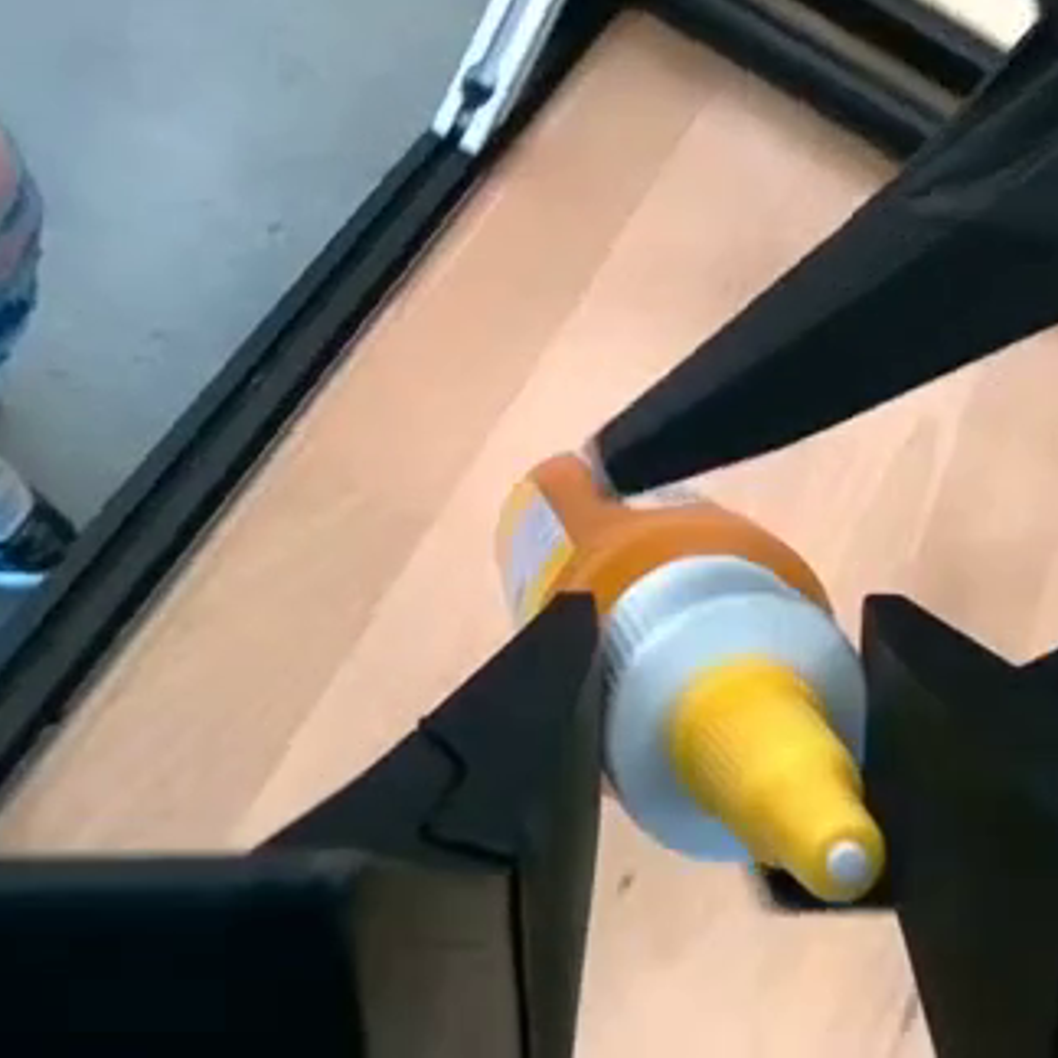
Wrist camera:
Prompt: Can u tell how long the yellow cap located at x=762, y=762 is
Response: It's about 22 millimetres long.

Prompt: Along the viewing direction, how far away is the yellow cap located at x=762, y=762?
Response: It's about 91 millimetres away.

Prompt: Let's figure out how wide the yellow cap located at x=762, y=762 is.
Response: It's about 13 millimetres across.

